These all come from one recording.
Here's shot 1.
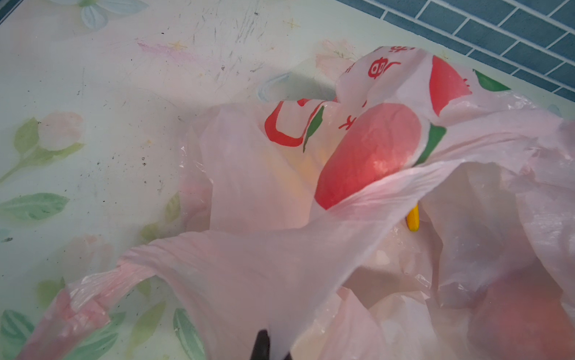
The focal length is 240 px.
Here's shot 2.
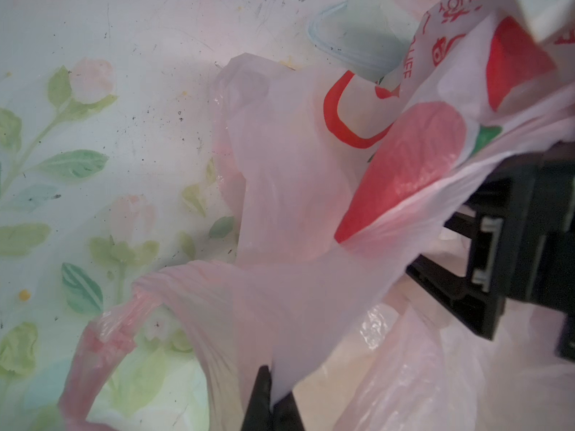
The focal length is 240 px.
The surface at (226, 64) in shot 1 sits 14 inches from the camera.
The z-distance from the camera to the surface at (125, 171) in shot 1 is 10 inches.
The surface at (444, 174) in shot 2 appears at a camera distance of 4 inches.
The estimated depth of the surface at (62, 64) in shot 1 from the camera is 11 inches.
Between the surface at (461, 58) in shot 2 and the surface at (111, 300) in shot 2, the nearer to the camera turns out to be the surface at (461, 58) in shot 2.
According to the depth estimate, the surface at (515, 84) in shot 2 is 4 inches from the camera.
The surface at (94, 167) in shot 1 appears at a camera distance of 9 inches.
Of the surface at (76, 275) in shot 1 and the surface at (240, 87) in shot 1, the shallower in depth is the surface at (76, 275) in shot 1.
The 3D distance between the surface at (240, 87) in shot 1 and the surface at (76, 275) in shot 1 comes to 11 inches.
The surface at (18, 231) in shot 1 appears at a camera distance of 8 inches.
